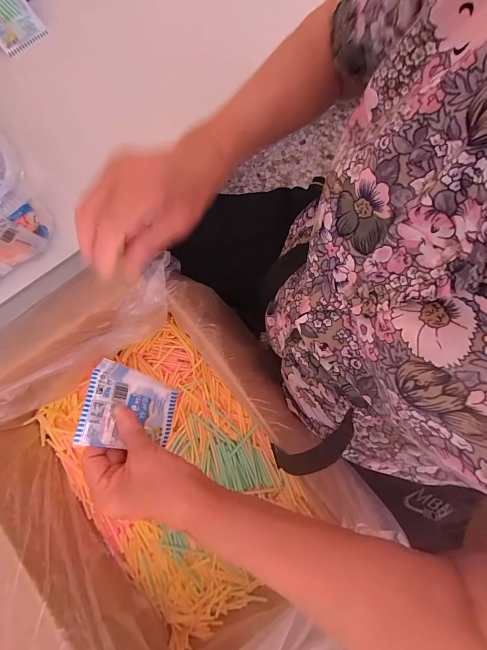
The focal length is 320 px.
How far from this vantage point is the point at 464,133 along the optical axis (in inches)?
6.58

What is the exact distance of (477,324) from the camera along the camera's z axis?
180 mm

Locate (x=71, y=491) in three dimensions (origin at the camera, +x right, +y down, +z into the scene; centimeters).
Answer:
(-23.5, 22.2, 42.9)

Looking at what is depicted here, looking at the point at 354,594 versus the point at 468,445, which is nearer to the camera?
the point at 468,445

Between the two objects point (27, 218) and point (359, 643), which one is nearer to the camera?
point (359, 643)

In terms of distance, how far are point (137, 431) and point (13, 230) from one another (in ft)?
0.75

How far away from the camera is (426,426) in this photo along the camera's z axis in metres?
0.22

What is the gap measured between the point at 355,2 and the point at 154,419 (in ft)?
1.38

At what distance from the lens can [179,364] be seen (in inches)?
18.24

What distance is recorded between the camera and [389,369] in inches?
8.95

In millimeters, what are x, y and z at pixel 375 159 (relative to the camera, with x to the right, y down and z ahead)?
(89, -114, 214)

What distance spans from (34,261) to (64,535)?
0.33m

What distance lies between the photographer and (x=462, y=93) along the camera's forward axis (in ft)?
0.54

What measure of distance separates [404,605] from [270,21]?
65.85 inches

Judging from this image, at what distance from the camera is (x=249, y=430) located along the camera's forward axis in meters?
0.45

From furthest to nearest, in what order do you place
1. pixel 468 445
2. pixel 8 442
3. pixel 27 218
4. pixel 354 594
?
pixel 8 442 > pixel 27 218 > pixel 354 594 > pixel 468 445

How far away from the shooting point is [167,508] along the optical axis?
26.6 centimetres

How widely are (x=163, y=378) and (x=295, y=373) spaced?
209 millimetres

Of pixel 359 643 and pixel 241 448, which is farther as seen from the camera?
pixel 241 448

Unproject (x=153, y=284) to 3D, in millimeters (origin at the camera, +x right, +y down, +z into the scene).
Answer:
(-102, -46, 338)

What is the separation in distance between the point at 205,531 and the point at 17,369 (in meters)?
0.24

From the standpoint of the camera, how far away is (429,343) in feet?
0.64

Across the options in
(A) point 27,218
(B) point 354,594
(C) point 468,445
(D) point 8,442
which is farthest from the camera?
(D) point 8,442
